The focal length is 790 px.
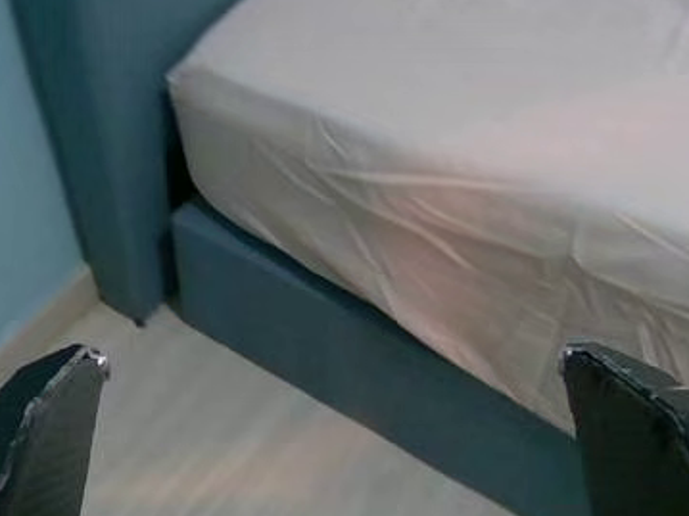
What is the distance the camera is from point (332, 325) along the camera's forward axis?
2.656 feet

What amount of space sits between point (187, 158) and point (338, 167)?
0.213 m

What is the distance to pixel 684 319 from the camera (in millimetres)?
552

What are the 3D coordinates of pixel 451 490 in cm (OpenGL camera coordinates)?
(11.8, -25.8, -86.8)

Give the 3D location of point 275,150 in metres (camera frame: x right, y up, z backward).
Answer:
(-0.063, 0.097, -0.705)

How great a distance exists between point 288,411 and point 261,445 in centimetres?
5.4

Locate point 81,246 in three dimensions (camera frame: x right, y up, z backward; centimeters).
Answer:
(-31.4, 1.4, -91.0)

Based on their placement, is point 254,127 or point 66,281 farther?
point 66,281

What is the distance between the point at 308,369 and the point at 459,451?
19.2 cm

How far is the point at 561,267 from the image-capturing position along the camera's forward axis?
1.902 feet

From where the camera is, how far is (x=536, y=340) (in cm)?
63.3

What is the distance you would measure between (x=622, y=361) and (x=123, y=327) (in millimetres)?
948

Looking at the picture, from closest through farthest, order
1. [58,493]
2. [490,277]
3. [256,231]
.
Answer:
[58,493] → [490,277] → [256,231]

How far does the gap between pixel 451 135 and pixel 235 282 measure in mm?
333

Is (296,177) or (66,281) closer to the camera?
(296,177)

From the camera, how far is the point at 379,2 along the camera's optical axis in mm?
790

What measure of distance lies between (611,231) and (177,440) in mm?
547

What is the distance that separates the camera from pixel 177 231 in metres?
0.856

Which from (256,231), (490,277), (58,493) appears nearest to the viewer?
(58,493)

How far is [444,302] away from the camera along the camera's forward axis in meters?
0.667

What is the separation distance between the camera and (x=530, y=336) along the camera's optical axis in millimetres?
634

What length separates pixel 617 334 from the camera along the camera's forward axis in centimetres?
58.6

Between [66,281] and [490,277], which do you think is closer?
[490,277]
